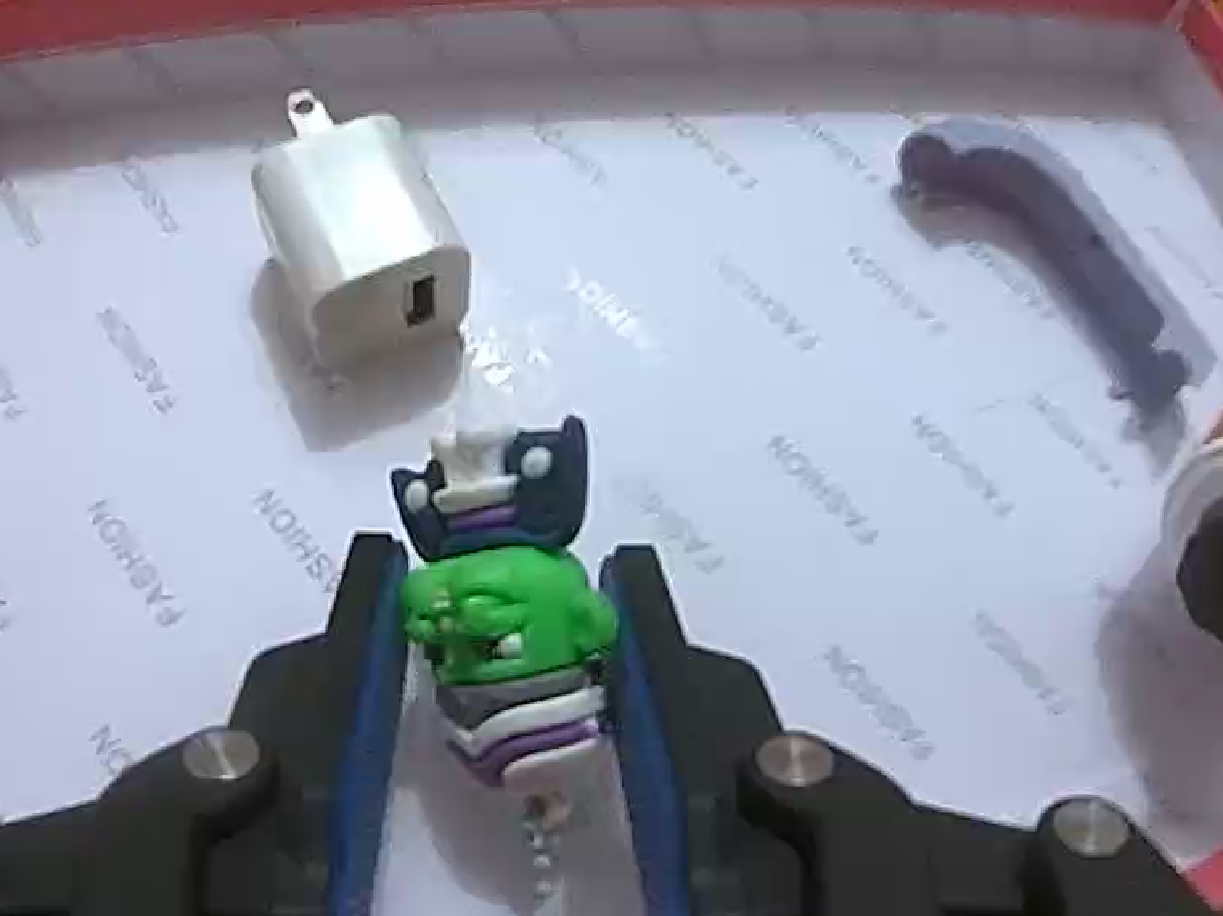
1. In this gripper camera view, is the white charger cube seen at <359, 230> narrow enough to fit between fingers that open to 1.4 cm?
Nope.
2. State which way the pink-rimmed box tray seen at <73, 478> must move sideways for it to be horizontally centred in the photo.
Right.
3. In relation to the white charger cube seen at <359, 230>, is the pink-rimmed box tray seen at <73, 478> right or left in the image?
Left.
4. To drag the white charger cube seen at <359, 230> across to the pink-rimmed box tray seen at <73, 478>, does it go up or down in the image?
Down.
